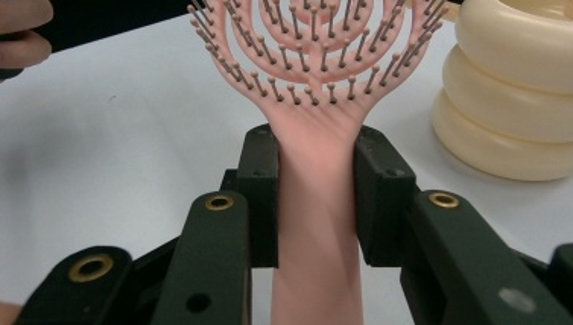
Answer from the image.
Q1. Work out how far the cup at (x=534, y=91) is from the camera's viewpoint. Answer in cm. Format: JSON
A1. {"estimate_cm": 17.0}

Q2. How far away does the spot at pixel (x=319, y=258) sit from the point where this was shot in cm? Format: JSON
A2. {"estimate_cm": 9.1}

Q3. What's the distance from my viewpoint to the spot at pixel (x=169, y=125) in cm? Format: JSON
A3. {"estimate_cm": 28.2}

